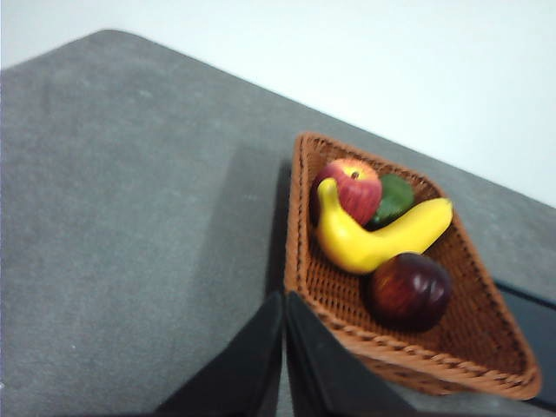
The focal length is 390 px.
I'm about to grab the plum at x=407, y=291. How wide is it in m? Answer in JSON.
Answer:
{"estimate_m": 0.067}
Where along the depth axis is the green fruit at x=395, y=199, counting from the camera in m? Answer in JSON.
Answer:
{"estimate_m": 0.417}
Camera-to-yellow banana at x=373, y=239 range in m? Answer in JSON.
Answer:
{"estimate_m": 0.344}
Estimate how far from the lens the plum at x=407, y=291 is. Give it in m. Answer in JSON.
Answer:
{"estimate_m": 0.300}
